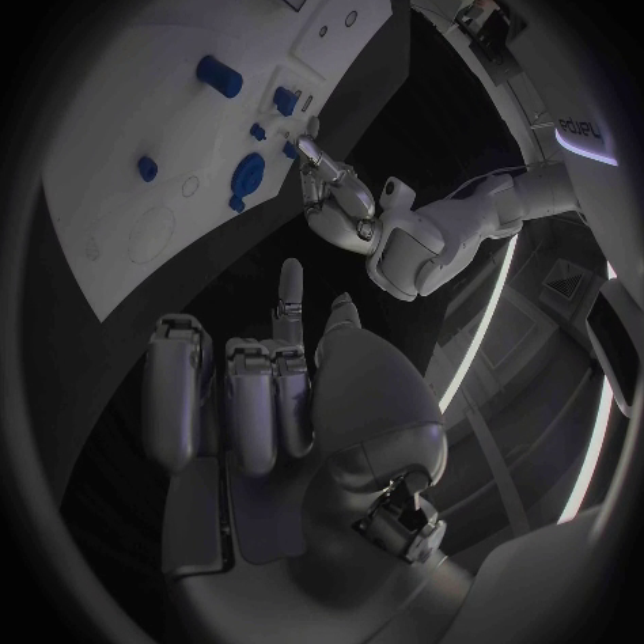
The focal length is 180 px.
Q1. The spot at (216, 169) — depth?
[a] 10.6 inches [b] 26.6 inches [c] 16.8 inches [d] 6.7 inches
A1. d

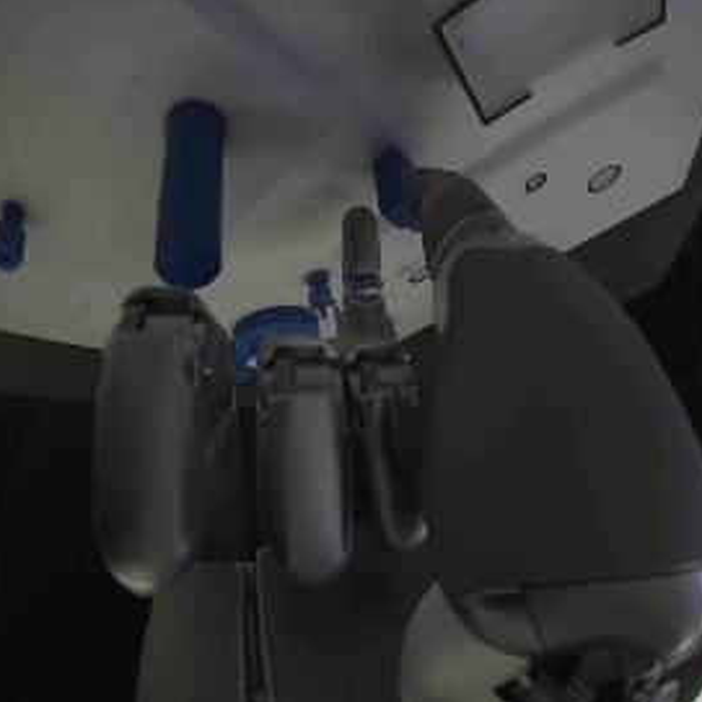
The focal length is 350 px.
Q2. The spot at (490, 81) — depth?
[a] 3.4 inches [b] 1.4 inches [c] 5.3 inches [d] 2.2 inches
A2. a

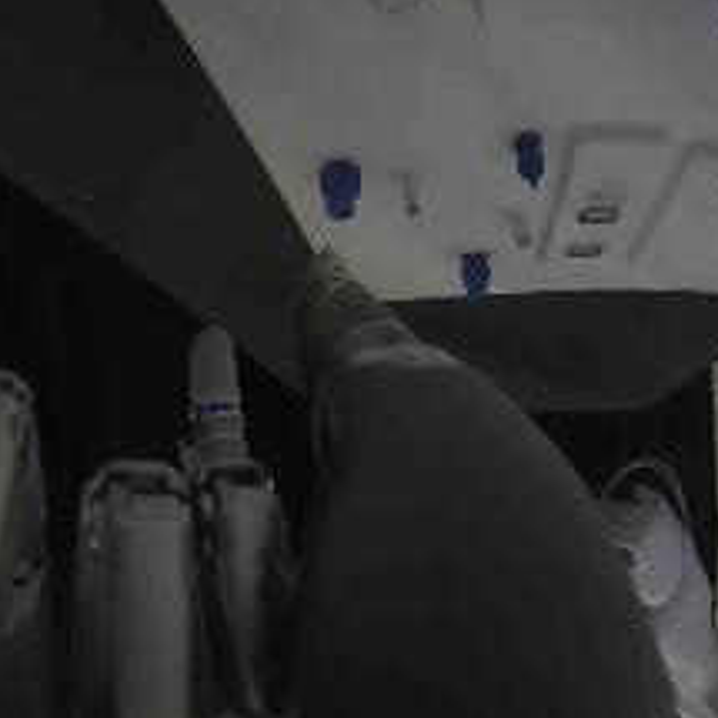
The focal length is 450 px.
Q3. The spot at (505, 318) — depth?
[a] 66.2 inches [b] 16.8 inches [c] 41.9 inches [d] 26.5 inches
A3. b

